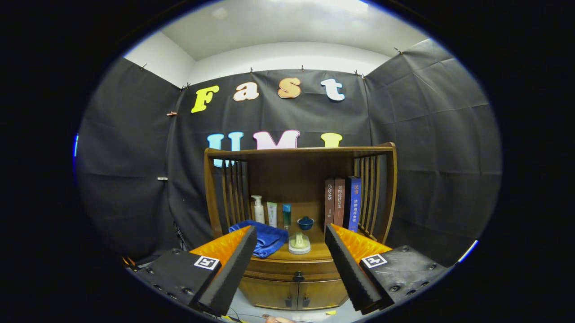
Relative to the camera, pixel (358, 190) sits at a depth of 0.501 meters.
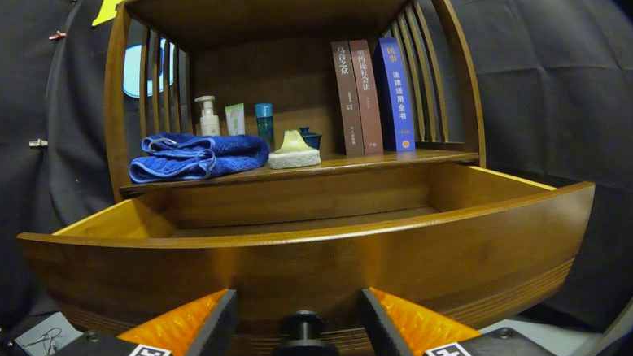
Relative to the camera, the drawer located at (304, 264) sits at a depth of 0.129 meters.
